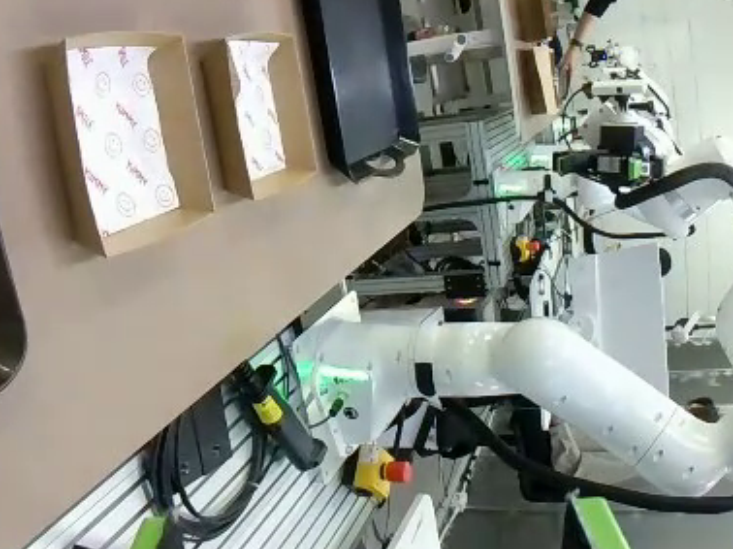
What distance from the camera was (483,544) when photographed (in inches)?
150.63

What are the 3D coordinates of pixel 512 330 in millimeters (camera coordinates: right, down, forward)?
(203, 78, 959)

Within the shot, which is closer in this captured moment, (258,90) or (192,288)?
(192,288)

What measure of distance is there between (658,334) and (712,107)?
98.77 inches

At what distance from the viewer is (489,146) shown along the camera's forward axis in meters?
2.557

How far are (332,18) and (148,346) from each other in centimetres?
48.7

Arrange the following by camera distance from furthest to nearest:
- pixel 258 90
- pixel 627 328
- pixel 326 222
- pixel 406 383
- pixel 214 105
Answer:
1. pixel 627 328
2. pixel 406 383
3. pixel 326 222
4. pixel 258 90
5. pixel 214 105

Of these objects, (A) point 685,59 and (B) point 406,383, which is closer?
(B) point 406,383

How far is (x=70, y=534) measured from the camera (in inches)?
23.01

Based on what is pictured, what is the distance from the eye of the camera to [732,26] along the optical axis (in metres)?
4.060

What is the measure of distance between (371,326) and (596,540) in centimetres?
95.4

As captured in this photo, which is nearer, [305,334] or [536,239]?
[305,334]

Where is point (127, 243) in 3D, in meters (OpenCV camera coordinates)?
(-0.167, -0.022, 0.471)

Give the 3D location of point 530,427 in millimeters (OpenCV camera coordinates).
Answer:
(711, 665, 2950)

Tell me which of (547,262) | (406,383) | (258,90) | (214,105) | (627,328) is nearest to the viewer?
(214,105)

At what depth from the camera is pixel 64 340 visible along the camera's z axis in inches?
16.81

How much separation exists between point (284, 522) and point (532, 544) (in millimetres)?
3264

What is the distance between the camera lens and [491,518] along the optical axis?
3.933 meters

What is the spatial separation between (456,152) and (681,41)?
270.2cm

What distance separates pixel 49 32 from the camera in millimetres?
423

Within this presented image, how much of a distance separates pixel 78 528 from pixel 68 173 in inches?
13.86

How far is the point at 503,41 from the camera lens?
2373 millimetres

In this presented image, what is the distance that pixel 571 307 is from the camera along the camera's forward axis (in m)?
2.802
